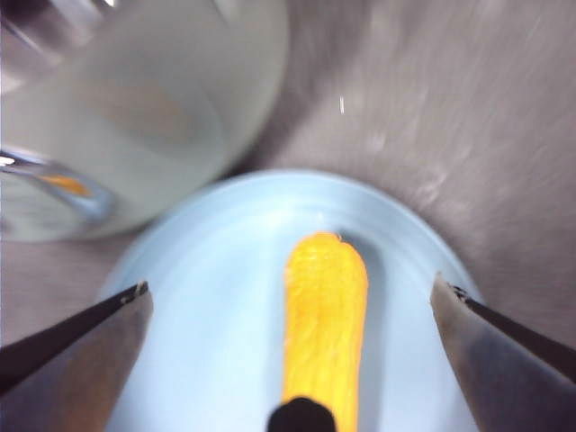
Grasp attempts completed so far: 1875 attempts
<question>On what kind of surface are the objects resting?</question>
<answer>A grey-brown, flat surface</answer>
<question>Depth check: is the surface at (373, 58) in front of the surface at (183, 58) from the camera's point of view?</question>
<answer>No</answer>
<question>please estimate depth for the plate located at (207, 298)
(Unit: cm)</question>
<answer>23.5</answer>
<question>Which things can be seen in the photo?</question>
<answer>A yellow corn-like item, a pale blue plate, a pale grey object with a metallic part, and gripper fingers</answer>
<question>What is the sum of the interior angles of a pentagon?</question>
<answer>540 degrees</answer>
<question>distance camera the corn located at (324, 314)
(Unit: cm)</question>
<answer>18.6</answer>
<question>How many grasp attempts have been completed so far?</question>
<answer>A total of 1875 grasp attempts have been completed so far.</answer>
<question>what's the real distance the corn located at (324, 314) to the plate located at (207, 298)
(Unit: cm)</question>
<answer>8.1</answer>
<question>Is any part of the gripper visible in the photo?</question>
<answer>Yes, parts of the gripper are visible at the edges of the photo.</answer>
